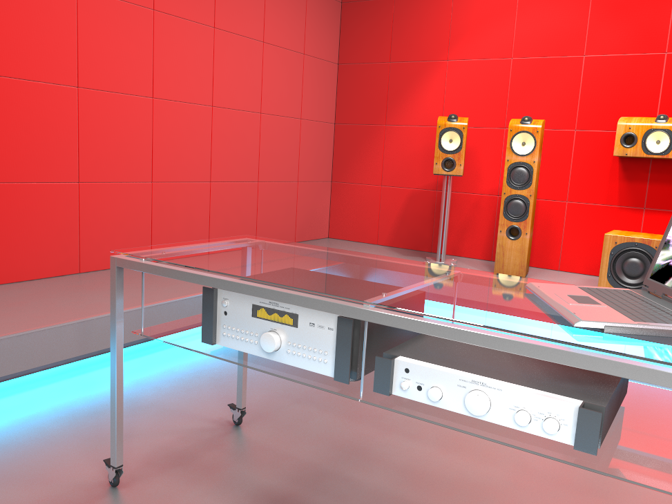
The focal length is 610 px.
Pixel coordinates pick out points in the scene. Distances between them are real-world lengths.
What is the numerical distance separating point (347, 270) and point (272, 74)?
3332 mm

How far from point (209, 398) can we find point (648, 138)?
311 centimetres

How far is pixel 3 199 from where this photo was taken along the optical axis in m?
2.98

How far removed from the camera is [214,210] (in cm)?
422

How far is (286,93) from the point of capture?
4.72 m

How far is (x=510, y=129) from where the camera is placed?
3.96 metres

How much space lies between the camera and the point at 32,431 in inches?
80.9

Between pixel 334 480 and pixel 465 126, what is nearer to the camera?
pixel 334 480

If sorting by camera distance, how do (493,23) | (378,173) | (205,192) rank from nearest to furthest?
1. (205,192)
2. (493,23)
3. (378,173)

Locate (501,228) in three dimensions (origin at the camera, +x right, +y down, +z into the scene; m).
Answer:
(1.10, -0.16, 4.05)

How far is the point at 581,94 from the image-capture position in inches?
167

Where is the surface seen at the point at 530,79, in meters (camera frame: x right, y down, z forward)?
(1.40, -1.24, 4.40)

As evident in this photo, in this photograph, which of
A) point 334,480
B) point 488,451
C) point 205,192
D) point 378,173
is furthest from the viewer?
point 378,173

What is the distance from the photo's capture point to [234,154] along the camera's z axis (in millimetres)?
4314

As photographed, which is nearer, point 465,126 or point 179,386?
point 179,386

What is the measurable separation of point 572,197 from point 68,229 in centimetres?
328

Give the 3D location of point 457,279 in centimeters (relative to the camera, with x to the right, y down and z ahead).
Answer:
(30, 7, 150)

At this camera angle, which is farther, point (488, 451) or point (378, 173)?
point (378, 173)

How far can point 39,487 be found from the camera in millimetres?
1731

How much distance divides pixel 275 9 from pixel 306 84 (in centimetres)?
65

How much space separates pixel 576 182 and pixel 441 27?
157cm

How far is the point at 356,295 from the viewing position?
1.26 m

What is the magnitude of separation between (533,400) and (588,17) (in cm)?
383
